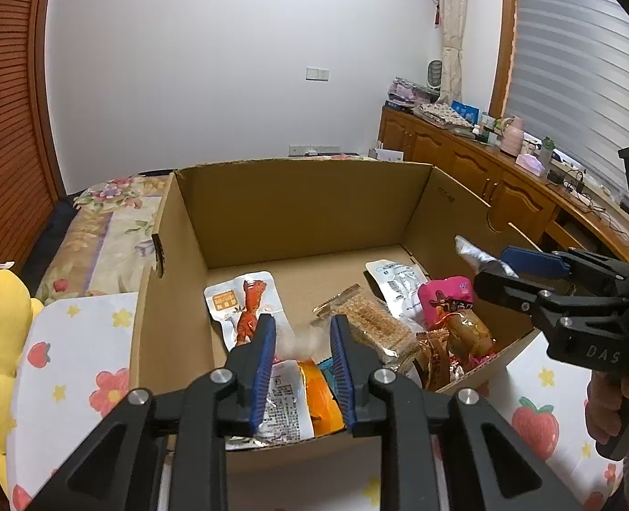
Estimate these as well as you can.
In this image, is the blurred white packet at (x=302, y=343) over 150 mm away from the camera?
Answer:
Yes.
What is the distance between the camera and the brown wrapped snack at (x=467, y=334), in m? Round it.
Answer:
It's about 0.22 m away.
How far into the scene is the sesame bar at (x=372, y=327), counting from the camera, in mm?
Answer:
235 mm from the camera.
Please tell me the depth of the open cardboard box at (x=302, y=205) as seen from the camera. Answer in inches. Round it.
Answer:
12 in or so.
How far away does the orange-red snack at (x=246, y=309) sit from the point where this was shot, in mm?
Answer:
Somewhere near 249 mm.
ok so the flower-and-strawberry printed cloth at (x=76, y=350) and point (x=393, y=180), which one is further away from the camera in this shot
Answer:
Point (x=393, y=180) sits farther back.
